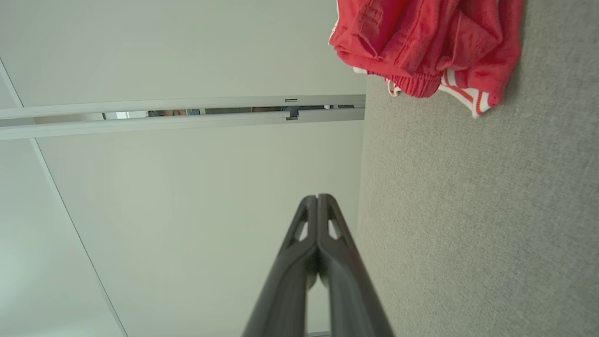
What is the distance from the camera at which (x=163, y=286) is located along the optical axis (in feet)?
3.593

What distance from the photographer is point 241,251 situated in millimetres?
1042

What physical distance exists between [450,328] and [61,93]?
105.1 cm

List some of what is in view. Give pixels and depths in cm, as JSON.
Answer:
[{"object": "garment", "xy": [431, 23], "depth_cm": 16.3}]

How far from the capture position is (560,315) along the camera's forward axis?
14.3cm

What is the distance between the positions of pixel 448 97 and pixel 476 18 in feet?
0.249

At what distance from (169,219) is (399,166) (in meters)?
0.868

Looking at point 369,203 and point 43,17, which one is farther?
point 43,17

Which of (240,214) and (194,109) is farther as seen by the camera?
(240,214)

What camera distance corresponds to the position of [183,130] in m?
0.861

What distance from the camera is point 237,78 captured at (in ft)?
2.683

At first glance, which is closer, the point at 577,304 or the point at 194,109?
the point at 577,304

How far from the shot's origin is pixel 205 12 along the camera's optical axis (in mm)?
749

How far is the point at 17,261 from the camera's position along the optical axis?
3.279 ft

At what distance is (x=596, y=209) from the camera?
4.91 inches

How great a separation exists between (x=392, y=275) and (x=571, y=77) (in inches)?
11.81

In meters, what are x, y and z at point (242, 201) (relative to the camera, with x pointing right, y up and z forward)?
(-0.191, -0.111, 0.966)

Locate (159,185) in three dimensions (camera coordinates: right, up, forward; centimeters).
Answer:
(-44.6, -5.4, 92.5)
